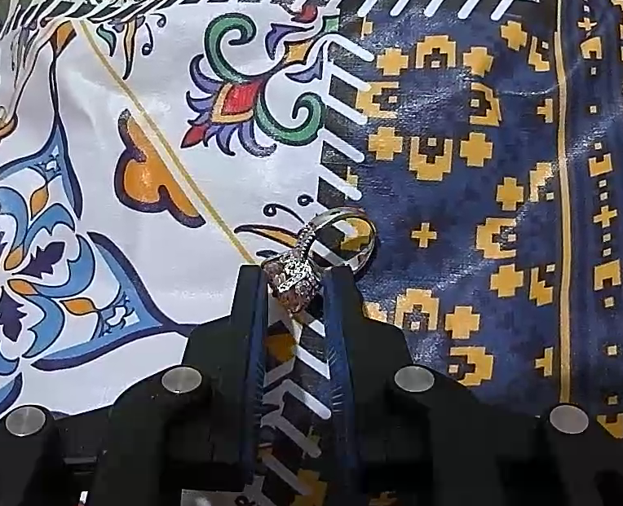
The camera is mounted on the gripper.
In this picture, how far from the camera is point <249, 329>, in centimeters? approx. 9.9 cm
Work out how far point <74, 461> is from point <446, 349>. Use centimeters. approx. 9.2 cm
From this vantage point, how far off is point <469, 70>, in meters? approx. 0.129 m
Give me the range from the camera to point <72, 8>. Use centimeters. approx. 15.5 cm
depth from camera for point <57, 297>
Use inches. approx. 5.5 in
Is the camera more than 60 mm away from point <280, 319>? yes
